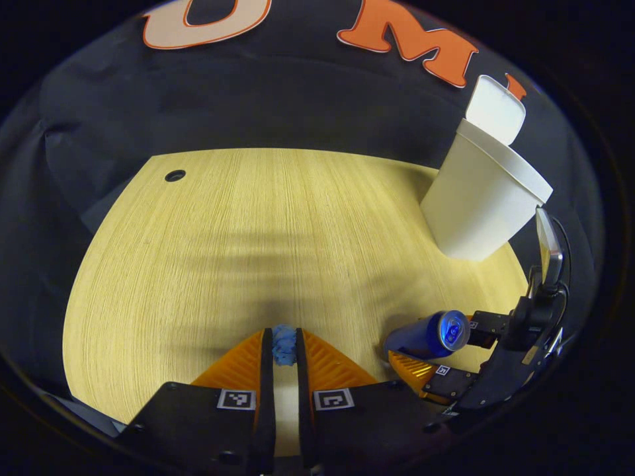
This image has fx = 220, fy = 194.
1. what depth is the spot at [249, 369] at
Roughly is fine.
It's 8 centimeters away.
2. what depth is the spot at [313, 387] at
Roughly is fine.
It's 7 centimeters away.
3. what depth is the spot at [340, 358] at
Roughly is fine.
It's 9 centimeters away.
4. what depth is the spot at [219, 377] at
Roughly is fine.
It's 7 centimeters away.
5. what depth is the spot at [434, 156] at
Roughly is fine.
It's 46 centimeters away.
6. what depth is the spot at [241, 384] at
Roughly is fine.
It's 6 centimeters away.
